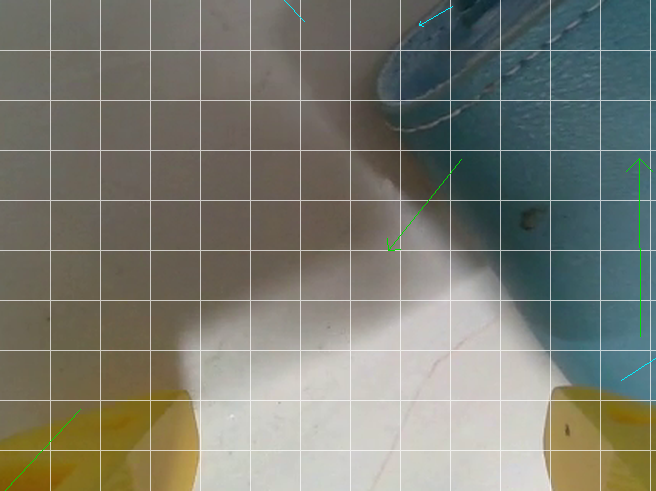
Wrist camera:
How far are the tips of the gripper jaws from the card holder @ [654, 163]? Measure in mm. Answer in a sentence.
Measured from the fingertips, the card holder @ [654, 163] is 57 millimeters away.
